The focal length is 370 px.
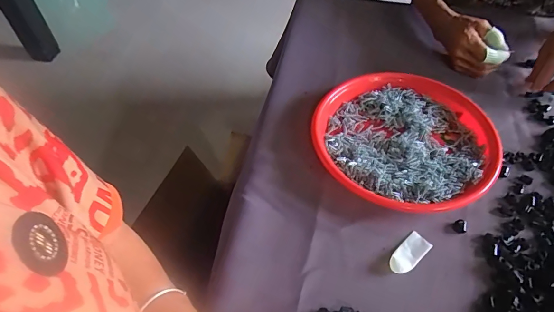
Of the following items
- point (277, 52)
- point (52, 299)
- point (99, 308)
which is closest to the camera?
point (52, 299)

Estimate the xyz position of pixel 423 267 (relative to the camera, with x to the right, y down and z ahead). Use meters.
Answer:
(0.158, 0.119, 0.379)

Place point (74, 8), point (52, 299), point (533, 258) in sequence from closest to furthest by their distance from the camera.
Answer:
point (52, 299), point (533, 258), point (74, 8)

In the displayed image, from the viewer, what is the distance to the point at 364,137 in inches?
19.45

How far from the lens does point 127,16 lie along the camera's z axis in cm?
207.1

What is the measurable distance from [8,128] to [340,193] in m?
0.320

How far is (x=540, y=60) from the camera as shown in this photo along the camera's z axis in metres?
0.524

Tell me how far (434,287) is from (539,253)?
0.126m

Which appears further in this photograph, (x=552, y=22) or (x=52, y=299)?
(x=552, y=22)

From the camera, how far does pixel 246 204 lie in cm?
43.9

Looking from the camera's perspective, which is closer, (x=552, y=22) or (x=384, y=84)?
(x=384, y=84)

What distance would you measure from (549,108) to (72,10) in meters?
2.029

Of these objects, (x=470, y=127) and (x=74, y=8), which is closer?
(x=470, y=127)

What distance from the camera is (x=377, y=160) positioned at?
1.501ft

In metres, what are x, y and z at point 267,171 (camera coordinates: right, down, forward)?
(-0.010, 0.020, 0.473)

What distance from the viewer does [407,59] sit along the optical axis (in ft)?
2.173

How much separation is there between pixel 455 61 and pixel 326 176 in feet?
0.972

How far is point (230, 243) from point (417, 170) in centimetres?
23.8

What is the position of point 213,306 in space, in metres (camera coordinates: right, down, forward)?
(-0.061, 0.149, 0.369)

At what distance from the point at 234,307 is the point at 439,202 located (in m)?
0.251

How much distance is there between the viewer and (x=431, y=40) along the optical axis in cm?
64.3

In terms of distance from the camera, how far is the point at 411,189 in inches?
16.73

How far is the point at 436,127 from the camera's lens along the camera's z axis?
0.499 meters
